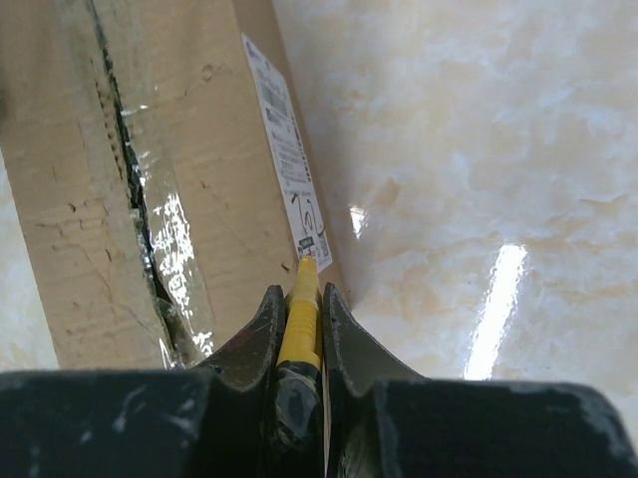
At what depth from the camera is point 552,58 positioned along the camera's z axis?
0.824 feet

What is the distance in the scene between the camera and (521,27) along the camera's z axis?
0.254 m

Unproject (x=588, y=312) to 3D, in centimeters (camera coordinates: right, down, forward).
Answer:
(17.9, 4.7, 25.7)

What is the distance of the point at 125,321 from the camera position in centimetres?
21.8

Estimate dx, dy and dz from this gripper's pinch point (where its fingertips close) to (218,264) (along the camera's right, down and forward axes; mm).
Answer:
(-48, -9, 54)

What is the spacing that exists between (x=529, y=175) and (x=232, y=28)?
20.5 cm

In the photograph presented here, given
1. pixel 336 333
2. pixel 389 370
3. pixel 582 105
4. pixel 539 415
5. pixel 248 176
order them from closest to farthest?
pixel 539 415 → pixel 389 370 → pixel 336 333 → pixel 248 176 → pixel 582 105

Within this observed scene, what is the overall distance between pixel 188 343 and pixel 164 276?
38 millimetres

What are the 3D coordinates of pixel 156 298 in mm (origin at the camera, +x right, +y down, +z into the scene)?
(-89, 31, 213)

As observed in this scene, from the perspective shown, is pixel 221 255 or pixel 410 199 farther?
pixel 410 199

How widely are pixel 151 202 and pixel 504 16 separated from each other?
0.254m

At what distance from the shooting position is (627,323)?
252 mm

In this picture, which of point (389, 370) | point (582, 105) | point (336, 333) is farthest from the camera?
point (582, 105)

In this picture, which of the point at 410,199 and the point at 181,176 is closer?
the point at 181,176

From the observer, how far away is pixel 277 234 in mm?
194

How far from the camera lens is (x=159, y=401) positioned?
0.107 ft

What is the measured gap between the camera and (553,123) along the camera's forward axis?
25.4 centimetres

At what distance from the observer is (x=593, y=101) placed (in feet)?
0.812

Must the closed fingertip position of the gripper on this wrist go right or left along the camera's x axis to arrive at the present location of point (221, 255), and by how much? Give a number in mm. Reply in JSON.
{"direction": "left", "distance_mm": 47}

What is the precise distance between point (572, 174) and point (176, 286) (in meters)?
0.256

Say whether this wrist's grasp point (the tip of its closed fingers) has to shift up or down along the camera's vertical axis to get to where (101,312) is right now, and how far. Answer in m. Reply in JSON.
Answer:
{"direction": "down", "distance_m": 0.020}

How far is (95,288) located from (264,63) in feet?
0.524

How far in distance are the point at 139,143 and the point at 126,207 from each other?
36 mm

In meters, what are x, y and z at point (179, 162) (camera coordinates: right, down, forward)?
(-0.073, -0.042, 0.205)

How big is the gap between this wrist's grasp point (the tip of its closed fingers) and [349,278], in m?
0.146

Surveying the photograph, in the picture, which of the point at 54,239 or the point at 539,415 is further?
the point at 54,239

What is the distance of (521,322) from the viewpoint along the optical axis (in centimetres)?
26.7
